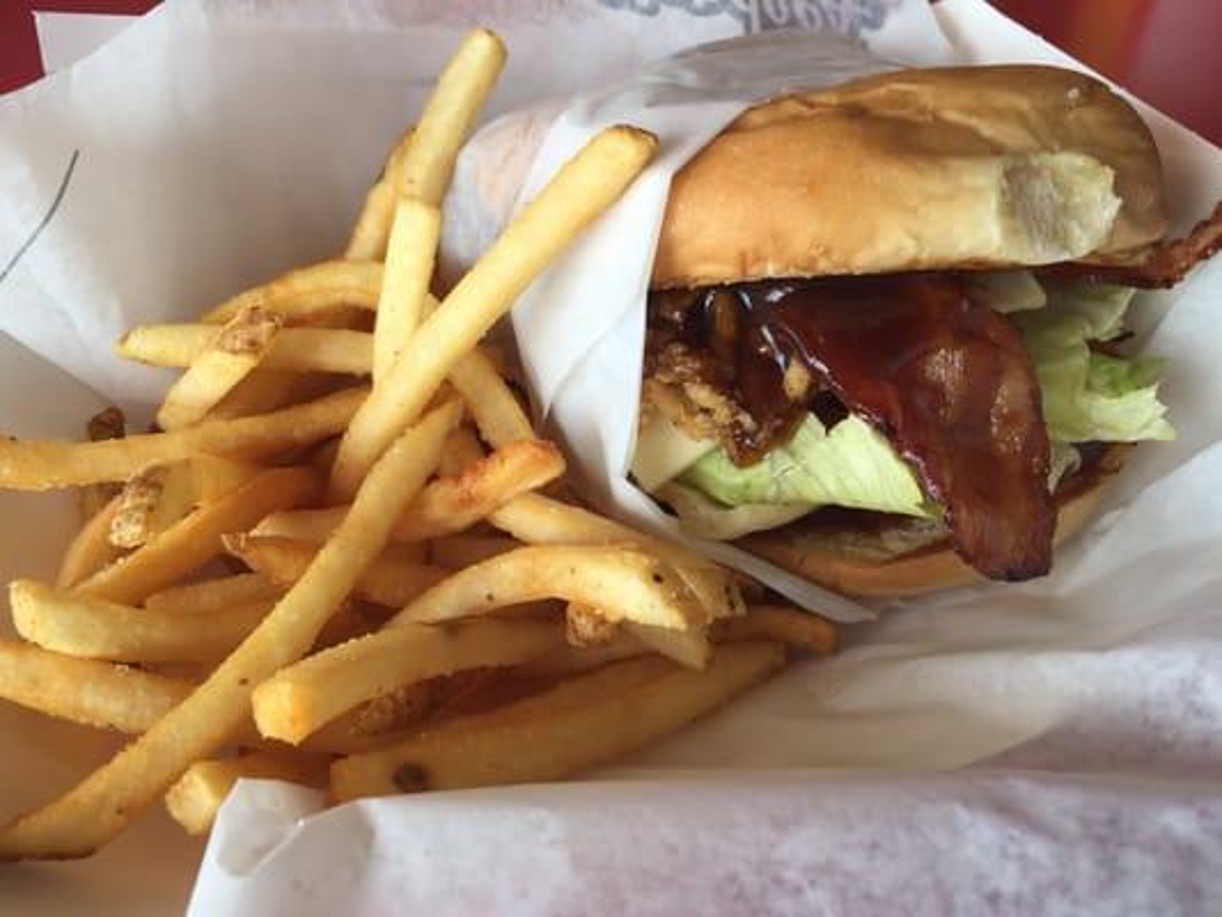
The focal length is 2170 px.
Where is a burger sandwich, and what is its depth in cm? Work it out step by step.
Pixel: (909, 324)
Edges: (684, 526), (1138, 118)
Apparent span = sqrt((1138 - 684)^2 + (526 - 118)^2) = 610 px
Physical span: about 11.1 cm
Distance from the camera = focal length * physical span / apparent span = 2170 * 11.1 / 610 = 39.5 cm
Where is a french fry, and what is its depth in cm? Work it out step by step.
Pixel: (551, 732)
Edges: (331, 787), (780, 663)
Apparent span = sqrt((780 - 331)^2 + (787 - 663)^2) = 466 px
Physical span: about 7.9 cm
Distance from the camera = focal length * physical span / apparent span = 2170 * 7.9 / 466 = 36.8 cm
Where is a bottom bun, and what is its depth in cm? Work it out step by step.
Pixel: (913, 565)
Edges: (743, 546), (1101, 496)
Apparent span = sqrt((1101 - 743)^2 + (546 - 496)^2) = 361 px
Physical span: about 7.0 cm
Distance from the camera = focal length * physical span / apparent span = 2170 * 7.0 / 361 = 42.1 cm
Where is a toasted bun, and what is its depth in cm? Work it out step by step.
Pixel: (915, 177)
Edges: (668, 209), (1154, 150)
Apparent span = sqrt((1154 - 668)^2 + (209 - 150)^2) = 490 px
Physical span: about 8.6 cm
Distance from the camera = focal length * physical span / apparent span = 2170 * 8.6 / 490 = 38.1 cm
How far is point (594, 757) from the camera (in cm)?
37.0
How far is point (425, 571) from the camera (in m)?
0.387
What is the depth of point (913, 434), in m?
0.382
